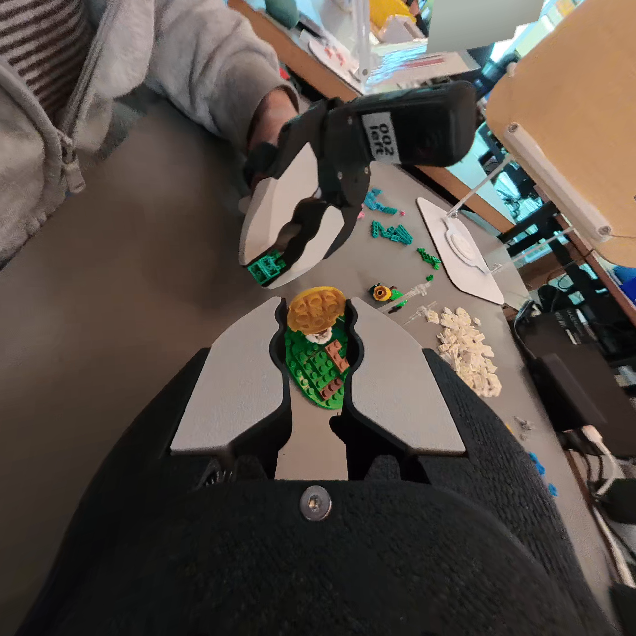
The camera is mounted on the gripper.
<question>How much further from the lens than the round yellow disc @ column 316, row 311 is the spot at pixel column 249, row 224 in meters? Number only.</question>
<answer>0.032</answer>
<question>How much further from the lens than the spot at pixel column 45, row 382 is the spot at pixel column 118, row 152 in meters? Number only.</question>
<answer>0.083</answer>
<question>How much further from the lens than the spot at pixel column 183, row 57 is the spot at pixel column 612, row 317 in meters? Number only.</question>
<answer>1.087</answer>
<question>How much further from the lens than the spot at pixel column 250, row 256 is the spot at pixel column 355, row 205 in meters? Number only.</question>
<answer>0.061</answer>
